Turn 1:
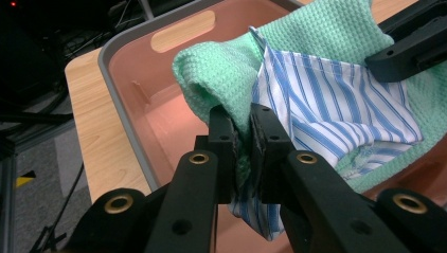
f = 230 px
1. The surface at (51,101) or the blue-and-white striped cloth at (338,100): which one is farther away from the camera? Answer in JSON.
{"answer": "surface at (51,101)"}
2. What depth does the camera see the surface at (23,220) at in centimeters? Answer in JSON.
{"answer_cm": 93.4}
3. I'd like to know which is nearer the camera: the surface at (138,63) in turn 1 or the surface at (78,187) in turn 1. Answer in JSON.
{"answer": "surface at (138,63) in turn 1"}
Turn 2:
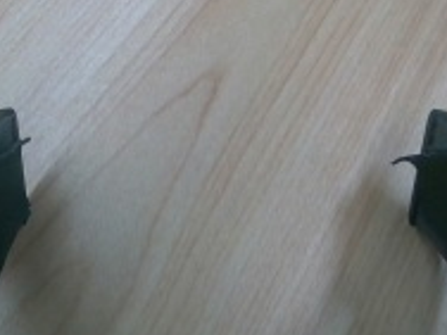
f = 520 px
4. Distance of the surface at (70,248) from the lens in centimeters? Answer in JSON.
{"answer_cm": 10.1}
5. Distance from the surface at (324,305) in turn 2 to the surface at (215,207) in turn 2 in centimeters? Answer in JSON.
{"answer_cm": 2.8}
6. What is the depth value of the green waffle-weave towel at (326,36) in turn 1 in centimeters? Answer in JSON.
{"answer_cm": 12.2}
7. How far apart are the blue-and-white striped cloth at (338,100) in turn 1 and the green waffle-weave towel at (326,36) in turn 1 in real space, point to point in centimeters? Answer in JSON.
{"answer_cm": 3.5}
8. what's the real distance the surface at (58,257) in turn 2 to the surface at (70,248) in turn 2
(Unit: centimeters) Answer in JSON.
{"answer_cm": 0.3}
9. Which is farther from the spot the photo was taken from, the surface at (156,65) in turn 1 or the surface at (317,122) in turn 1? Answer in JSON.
{"answer": "surface at (156,65) in turn 1"}
